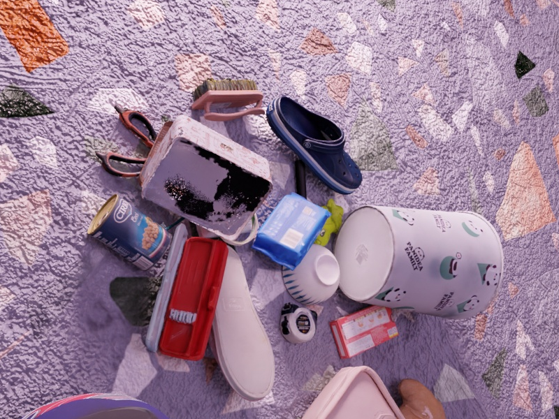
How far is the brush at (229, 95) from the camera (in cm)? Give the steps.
Opposite edges: (191, 108), (263, 109)
Actual size parallel to the image plane ≈ 13.4 cm
Size in the image = sqrt((263 - 191)^2 + (109 - 108)^2) = 72 px
Focal length ≈ 640 px
Distance = focal length * actual size / size in the image = 640 * 13.4 / 72 = 119.1 cm
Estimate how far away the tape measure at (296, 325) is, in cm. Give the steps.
Opposite edges: (295, 304), (295, 343)
Actual size parallel to the image plane ≈ 7.2 cm
Size in the image = 343 - 304 = 39 px
Distance = focal length * actual size / size in the image = 640 * 7.2 / 39 = 118.2 cm
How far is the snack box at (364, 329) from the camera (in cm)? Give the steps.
Opposite edges: (335, 342), (393, 320)
Actual size parallel to the image plane ≈ 12.4 cm
Size in the image = sqrt((393 - 335)^2 + (342 - 320)^2) = 62 px
Distance = focal length * actual size / size in the image = 640 * 12.4 / 62 = 128.0 cm
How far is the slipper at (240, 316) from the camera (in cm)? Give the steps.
Opposite edges: (227, 245), (274, 378)
Actual size parallel to the image plane ≈ 23.8 cm
Size in the image = sqrt((274 - 227)^2 + (378 - 245)^2) = 141 px
Distance = focal length * actual size / size in the image = 640 * 23.8 / 141 = 108.0 cm
